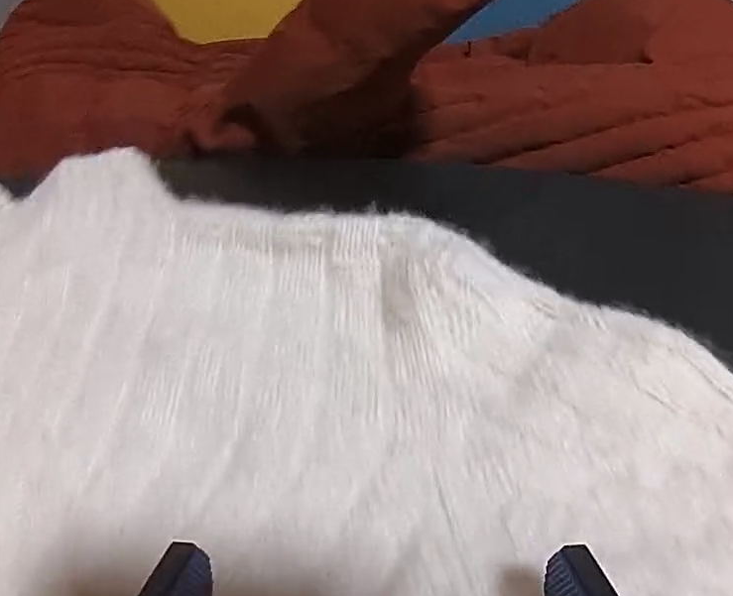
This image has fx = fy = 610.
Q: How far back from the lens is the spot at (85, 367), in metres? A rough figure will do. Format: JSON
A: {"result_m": 0.18}
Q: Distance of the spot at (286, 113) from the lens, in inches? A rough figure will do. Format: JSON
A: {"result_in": 13}
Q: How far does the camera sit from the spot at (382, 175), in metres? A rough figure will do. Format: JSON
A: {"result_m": 0.31}
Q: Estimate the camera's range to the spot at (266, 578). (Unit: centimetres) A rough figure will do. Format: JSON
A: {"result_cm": 13}
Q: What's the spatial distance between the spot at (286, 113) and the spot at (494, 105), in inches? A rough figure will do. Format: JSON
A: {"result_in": 6}
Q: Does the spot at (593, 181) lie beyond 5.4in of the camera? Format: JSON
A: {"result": true}
